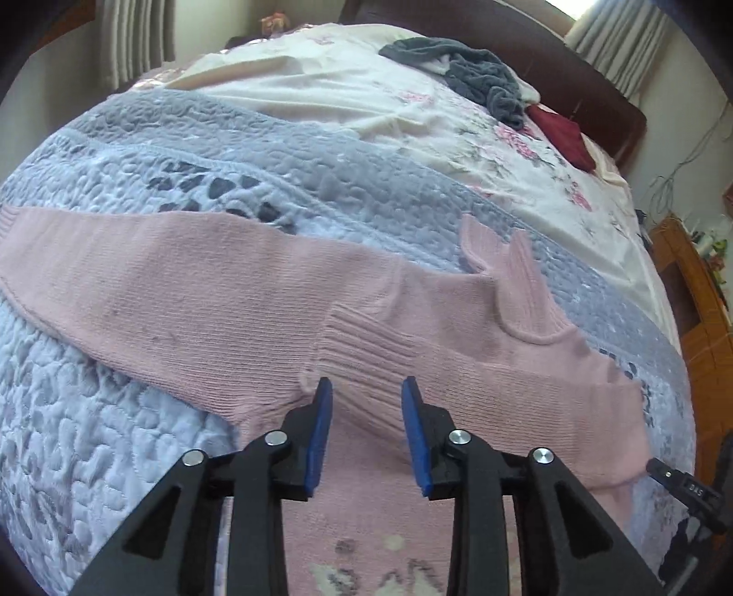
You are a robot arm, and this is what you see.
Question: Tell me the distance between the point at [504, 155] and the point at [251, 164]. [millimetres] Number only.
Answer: 561

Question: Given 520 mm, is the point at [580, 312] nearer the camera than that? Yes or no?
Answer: yes

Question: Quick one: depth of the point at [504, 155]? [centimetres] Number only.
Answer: 52.4

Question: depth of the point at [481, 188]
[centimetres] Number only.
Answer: 37.7

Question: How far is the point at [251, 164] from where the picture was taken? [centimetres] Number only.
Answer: 24.6

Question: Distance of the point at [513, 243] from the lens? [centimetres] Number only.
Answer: 33.0

